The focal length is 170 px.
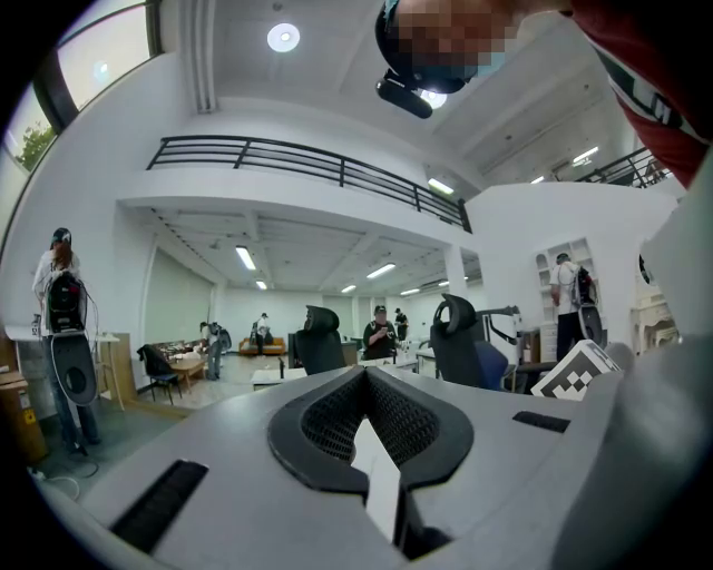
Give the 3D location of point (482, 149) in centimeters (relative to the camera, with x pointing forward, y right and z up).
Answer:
(389.6, 397.2, 439.1)

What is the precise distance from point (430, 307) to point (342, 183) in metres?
6.257

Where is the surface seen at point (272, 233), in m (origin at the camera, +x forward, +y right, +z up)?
(2.654, -1.541, 0.875)

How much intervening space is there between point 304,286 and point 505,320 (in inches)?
223.41

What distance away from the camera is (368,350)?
2280 millimetres

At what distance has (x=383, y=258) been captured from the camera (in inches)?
158.55

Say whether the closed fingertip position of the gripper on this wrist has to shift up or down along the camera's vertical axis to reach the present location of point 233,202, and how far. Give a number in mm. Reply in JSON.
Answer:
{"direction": "up", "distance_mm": 968}

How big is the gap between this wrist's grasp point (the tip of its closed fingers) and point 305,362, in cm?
74.9

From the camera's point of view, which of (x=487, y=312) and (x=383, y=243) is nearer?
(x=487, y=312)

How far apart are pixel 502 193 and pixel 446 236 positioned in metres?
1.674

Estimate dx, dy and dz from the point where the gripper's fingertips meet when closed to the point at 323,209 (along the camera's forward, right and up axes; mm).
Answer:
(1762, -454, 929)

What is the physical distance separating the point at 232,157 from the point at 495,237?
183.06 inches

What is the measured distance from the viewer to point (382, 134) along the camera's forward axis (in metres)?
2.848

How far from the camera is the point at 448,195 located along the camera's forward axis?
528.3cm

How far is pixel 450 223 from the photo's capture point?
3.484 meters

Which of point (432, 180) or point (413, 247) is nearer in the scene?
point (413, 247)

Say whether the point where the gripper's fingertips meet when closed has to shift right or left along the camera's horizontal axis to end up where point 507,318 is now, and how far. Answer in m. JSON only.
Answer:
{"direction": "right", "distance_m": 1.937}

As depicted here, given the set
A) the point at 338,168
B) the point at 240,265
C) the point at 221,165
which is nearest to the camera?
the point at 221,165

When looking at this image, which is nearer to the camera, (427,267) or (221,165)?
(221,165)

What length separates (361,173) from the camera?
2471 mm

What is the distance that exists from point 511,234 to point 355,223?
113.89 inches

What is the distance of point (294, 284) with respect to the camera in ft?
18.562

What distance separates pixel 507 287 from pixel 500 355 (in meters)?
2.278

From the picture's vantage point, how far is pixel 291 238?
2897mm

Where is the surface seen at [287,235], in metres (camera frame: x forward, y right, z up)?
(2.769, -1.294, 0.851)

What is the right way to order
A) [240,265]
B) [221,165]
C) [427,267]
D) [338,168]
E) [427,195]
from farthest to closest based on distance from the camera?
[427,267] → [240,265] → [427,195] → [338,168] → [221,165]

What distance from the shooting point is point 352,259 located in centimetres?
369.5
